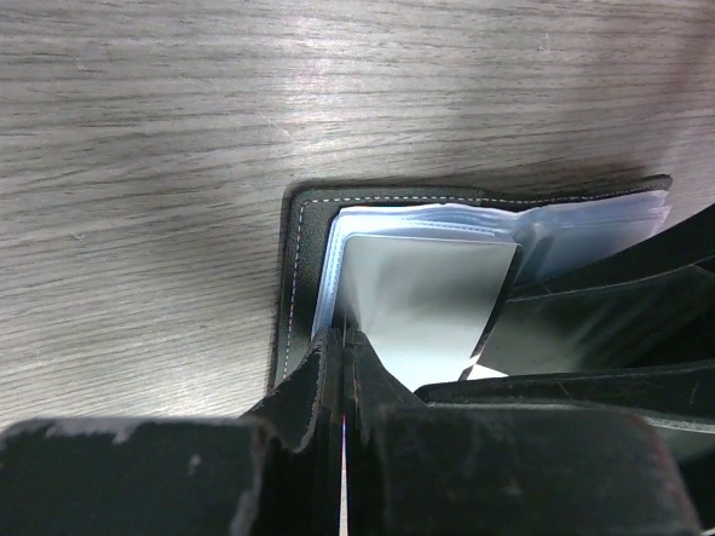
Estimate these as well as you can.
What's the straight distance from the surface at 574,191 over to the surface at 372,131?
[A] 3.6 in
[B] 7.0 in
A
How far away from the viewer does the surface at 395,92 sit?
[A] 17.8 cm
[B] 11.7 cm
B
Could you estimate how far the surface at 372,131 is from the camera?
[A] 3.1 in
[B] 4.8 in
B
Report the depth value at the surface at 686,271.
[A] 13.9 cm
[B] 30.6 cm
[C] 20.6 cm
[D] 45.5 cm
A
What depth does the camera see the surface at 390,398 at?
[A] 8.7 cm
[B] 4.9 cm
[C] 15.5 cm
A
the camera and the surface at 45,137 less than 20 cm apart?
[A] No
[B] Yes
B
